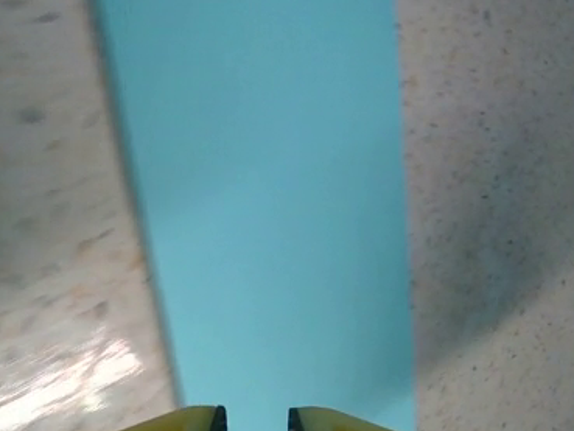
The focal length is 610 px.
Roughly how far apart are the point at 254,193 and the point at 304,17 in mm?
46

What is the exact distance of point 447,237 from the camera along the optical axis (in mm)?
227

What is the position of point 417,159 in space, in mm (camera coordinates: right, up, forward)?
(43, 19, 203)

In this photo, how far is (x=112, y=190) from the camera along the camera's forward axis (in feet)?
0.397

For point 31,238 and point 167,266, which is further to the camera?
point 167,266

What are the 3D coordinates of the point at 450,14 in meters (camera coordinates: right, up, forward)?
(0.054, 0.066, 0.203)

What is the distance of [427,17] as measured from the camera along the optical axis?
0.193 metres

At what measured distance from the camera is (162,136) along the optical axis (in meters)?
0.128

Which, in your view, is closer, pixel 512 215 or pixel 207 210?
pixel 207 210

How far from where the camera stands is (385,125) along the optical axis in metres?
0.186

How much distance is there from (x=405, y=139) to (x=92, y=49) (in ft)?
0.368

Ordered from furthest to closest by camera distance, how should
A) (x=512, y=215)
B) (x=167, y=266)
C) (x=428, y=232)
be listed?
(x=512, y=215) > (x=428, y=232) > (x=167, y=266)

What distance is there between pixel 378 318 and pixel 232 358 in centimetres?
6.5

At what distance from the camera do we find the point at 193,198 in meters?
0.137

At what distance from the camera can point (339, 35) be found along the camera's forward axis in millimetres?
164

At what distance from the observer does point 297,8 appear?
5.93 inches

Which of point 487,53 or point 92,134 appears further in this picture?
point 487,53

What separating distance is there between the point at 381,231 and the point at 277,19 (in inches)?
3.09

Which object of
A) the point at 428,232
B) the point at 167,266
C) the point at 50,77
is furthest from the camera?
the point at 428,232

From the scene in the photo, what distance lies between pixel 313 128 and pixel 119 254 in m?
0.065

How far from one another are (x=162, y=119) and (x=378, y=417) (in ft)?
0.455

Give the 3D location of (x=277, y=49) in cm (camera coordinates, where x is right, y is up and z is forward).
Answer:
(-0.2, 4.1, 14.8)

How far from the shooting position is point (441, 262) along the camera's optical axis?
22.7cm
